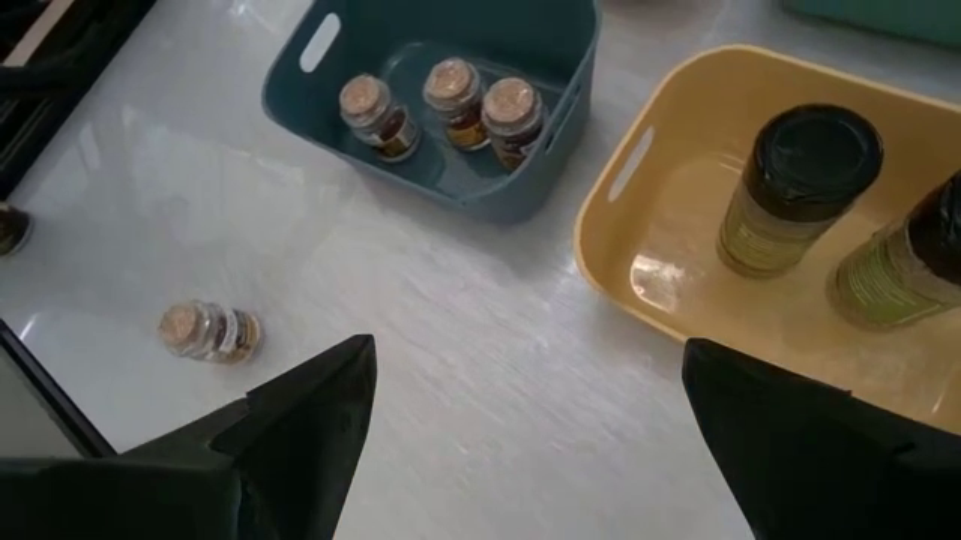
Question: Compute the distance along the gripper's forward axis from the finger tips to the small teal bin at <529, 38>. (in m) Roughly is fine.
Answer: 0.27 m

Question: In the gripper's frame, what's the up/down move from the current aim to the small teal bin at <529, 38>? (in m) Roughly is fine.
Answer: up 0.09 m

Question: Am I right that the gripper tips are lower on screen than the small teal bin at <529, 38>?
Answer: yes

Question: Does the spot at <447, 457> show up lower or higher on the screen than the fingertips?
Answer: lower

